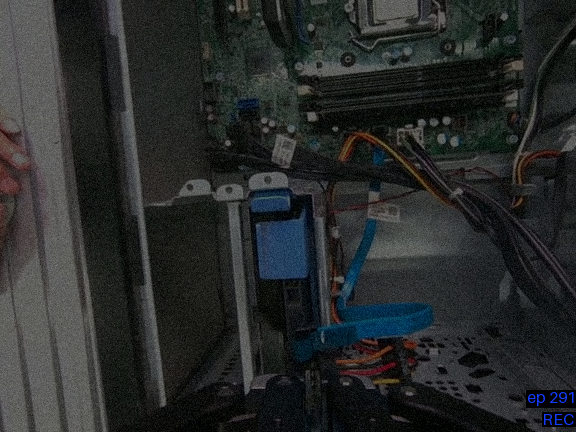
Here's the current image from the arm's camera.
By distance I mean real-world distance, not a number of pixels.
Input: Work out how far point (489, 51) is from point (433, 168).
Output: I'd say 115 mm.
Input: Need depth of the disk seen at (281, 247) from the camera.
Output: About 161 mm.
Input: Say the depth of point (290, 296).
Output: Maybe 168 mm.
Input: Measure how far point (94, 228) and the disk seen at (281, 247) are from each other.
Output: About 82 mm apart.
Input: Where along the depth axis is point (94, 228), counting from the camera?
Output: That's 155 mm.
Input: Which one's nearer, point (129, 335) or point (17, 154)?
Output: I'd say point (129, 335).
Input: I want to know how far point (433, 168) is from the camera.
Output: Depth: 232 mm.
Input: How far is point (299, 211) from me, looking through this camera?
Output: That's 166 mm.
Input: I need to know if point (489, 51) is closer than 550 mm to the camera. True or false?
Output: True
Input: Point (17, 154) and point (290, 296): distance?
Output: roughly 337 mm
